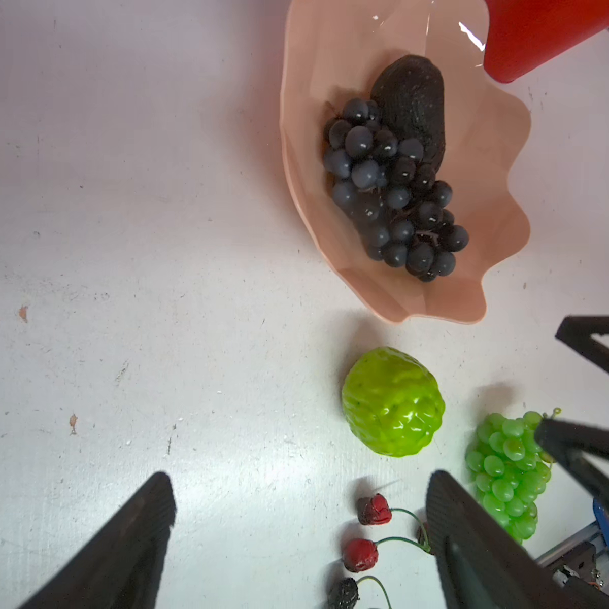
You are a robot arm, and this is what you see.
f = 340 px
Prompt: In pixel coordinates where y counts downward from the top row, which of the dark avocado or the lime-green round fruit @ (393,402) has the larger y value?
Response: The lime-green round fruit.

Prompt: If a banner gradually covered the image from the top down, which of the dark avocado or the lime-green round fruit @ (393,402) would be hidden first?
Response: The dark avocado.

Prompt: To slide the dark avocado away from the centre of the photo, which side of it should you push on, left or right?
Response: Left.

